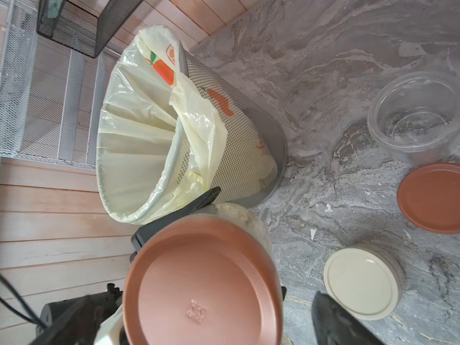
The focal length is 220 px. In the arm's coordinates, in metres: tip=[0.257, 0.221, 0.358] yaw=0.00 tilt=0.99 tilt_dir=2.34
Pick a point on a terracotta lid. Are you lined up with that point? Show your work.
Terracotta lid: pixel (201, 302)
Where the gripper would land, going straight down: (229, 301)
Error right in the image ≈ -0.012 m
Error up in the image ≈ -0.002 m
Image right, in the arm's axes = (cos(yaw), sin(yaw)) = (cos(0.00), sin(0.00)) = (1.000, 0.000)
Image up, in the arm's axes = (-sin(yaw), cos(yaw)) = (0.000, 1.000)
Move = error right * image right + error up * image up = -0.012 * (1.000, 0.000) + (-0.002) * (0.000, 1.000) = (-0.012, -0.002) m
Target = tip + move = (0.257, 0.221) + (-0.012, -0.002) = (0.245, 0.219) m
Length of the move = sqrt((-0.012)^2 + (-0.002)^2) = 0.012 m
Lined up (within 0.02 m)? 0.012 < 0.02, so yes
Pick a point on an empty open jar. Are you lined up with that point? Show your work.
Empty open jar: pixel (420, 118)
Where the gripper would land, going straight down: (229, 301)
Error right in the image ≈ 0.064 m
Error up in the image ≈ 0.173 m
Image right, in the arm's axes = (cos(yaw), sin(yaw)) = (cos(0.00), sin(0.00)) = (1.000, 0.000)
Image up, in the arm's axes = (-sin(yaw), cos(yaw)) = (0.000, 1.000)
Move = error right * image right + error up * image up = 0.064 * (1.000, 0.000) + 0.173 * (0.000, 1.000) = (0.064, 0.173) m
Target = tip + move = (0.257, 0.221) + (0.064, 0.173) = (0.321, 0.394) m
Length of the move = sqrt(0.064^2 + 0.173^2) = 0.184 m
Lined up (within 0.02 m)? 0.184 >= 0.02, so no
